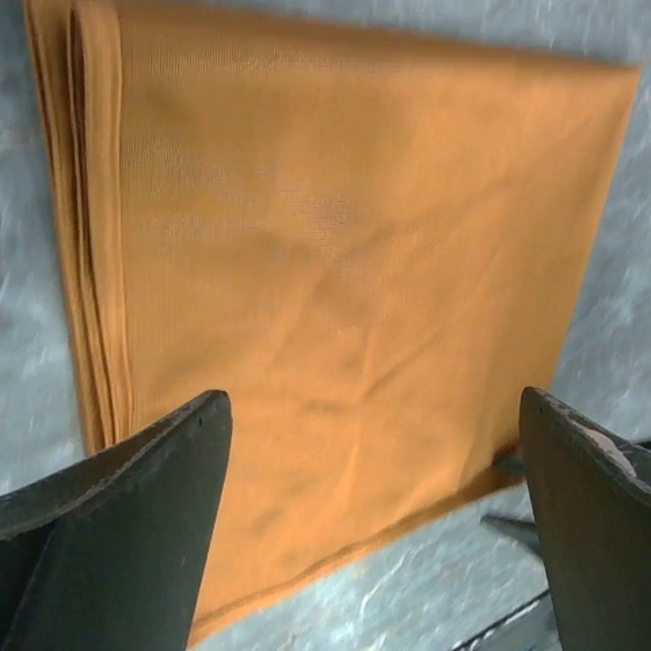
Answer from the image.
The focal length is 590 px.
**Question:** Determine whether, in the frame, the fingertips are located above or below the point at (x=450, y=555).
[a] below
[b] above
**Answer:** [b] above

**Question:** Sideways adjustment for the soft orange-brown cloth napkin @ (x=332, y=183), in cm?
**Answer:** left: 1.4 cm

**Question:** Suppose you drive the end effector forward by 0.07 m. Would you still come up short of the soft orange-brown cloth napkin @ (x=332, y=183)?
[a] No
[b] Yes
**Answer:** [b] Yes

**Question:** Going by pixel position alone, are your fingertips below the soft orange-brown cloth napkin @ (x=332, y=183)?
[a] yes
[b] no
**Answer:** [a] yes

